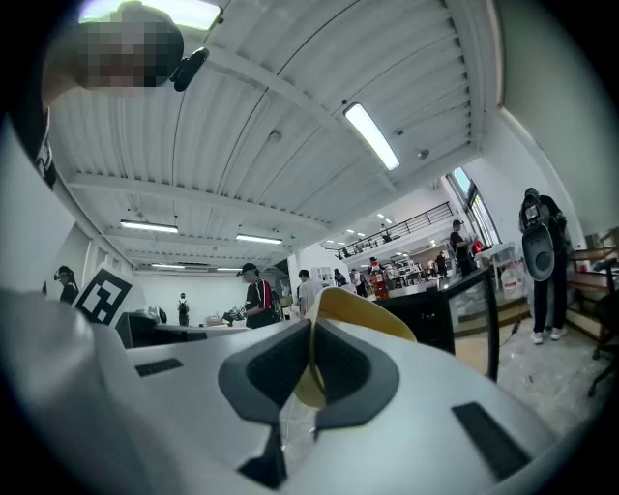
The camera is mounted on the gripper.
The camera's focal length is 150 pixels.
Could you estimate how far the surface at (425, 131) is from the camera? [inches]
58.2 inches, roughly.

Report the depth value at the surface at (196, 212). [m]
About 2.384 metres from the camera.

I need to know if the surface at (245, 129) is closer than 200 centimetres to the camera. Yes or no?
Yes.

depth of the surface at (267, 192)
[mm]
2395 millimetres.

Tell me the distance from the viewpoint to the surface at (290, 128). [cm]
139.6 centimetres.

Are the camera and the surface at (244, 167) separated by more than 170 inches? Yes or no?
No.

